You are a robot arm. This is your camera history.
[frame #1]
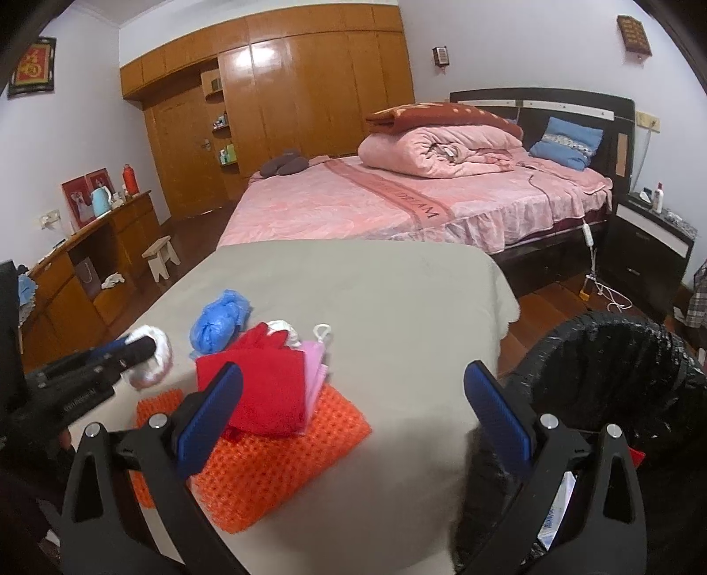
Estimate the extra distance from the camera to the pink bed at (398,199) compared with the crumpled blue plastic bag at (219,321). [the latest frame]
570 millimetres.
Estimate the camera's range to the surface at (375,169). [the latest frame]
1365 millimetres.
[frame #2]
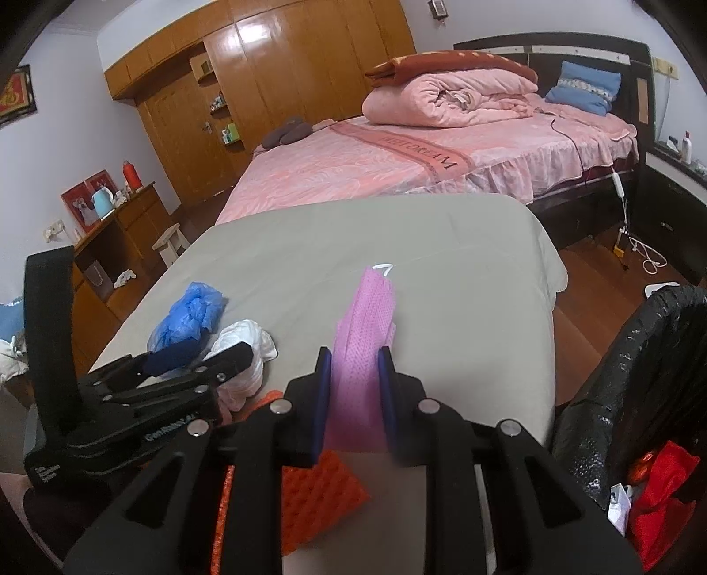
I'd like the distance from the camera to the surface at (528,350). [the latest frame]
150 millimetres.
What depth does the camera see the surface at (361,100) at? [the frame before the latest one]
2684 millimetres.
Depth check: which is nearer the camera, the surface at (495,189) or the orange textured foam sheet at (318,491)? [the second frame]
The orange textured foam sheet at (318,491).
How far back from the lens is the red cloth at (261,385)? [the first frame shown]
195 millimetres.
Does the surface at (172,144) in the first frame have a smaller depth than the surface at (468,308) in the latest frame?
No.
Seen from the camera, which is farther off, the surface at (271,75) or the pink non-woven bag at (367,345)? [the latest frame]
The surface at (271,75).
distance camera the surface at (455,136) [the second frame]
745 millimetres.
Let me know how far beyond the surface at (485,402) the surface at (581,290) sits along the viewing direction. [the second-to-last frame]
864 millimetres.
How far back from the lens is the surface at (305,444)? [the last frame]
67 millimetres.
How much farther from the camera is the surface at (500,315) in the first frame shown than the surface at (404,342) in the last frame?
184 millimetres.
